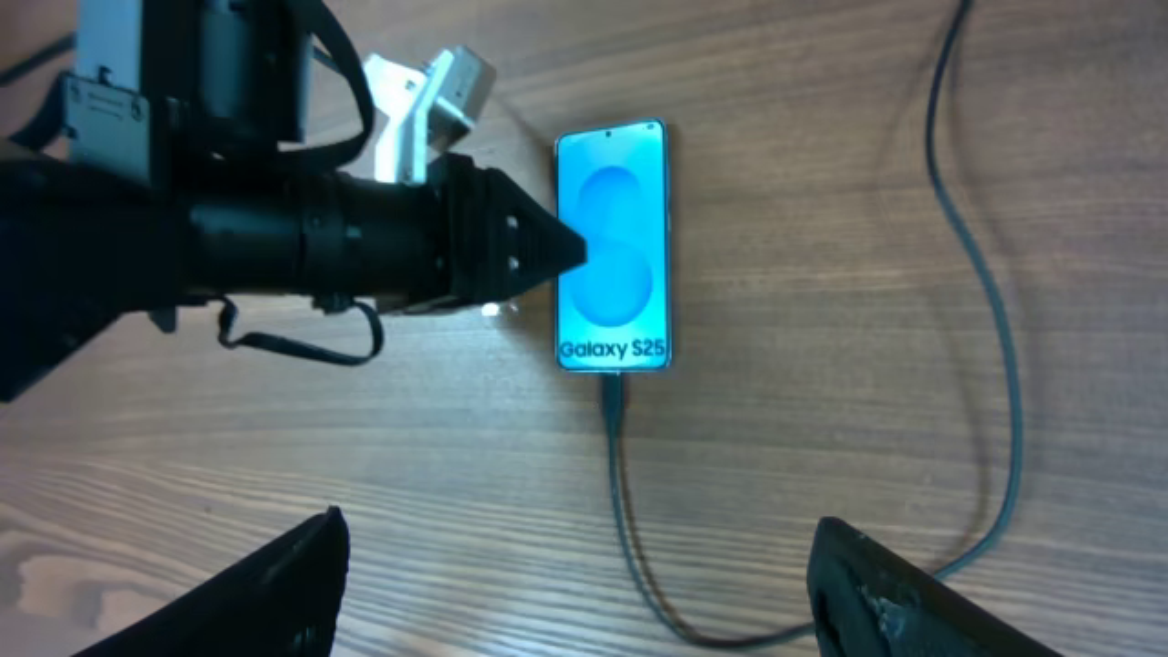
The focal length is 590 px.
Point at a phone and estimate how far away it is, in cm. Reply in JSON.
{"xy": [614, 322], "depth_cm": 34.6}
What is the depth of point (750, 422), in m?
0.319
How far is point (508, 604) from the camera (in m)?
0.366
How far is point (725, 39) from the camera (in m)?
0.343
